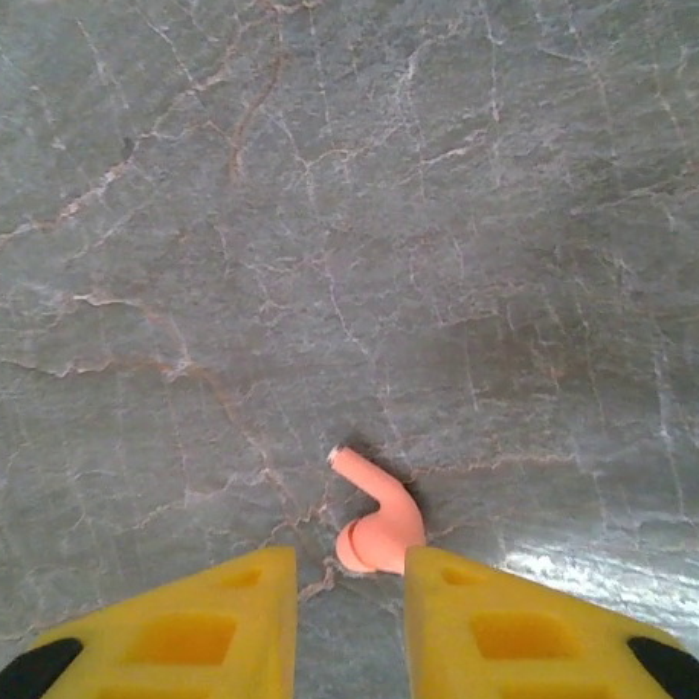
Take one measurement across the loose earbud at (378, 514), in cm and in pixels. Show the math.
Real span ≈ 2.5 cm
Opposite edges: (375, 463), (383, 573)
Span in the image = √((383 - 375)² + (573 - 463)²) = 110 px
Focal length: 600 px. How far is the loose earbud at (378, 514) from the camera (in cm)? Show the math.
Distance from the camera = focal length × real span / span in the image = 600 × 2.5 / 110 = 13.6 cm
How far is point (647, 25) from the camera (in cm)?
10.5
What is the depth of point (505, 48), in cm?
11.4
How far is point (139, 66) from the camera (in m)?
0.146
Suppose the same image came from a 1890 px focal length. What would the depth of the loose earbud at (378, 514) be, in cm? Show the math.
Distance from the camera = focal length × real span / span in the image = 1890 × 2.5 / 110 = 43.0 cm
